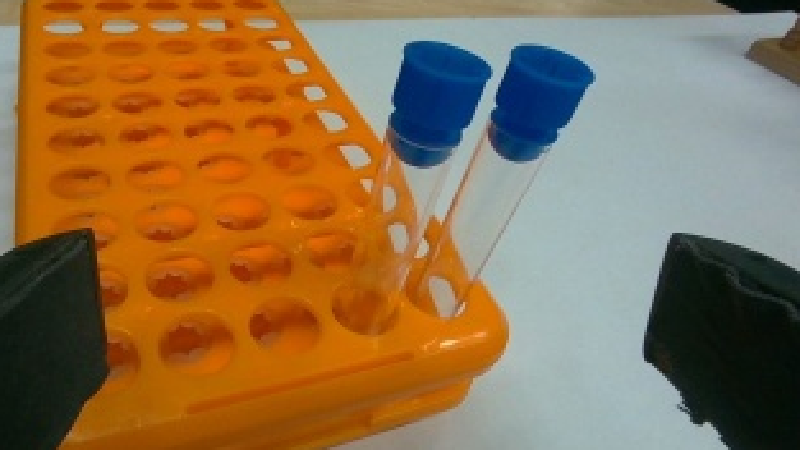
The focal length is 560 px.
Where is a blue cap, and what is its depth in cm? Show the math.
Location: (545, 77)
Endpoints: (506, 158), (559, 53)
Size in the image = √((559 - 506)² + (158 - 53)²) = 118 px
Physical size ≈ 2.3 cm
Depth = focal length × physical size / size in the image = 560 × 2.3 / 118 = 10.9 cm
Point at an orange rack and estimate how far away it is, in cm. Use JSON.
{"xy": [200, 147], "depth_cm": 19.5}
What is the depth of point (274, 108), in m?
0.219
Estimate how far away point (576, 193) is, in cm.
28.8
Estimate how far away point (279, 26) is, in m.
0.277
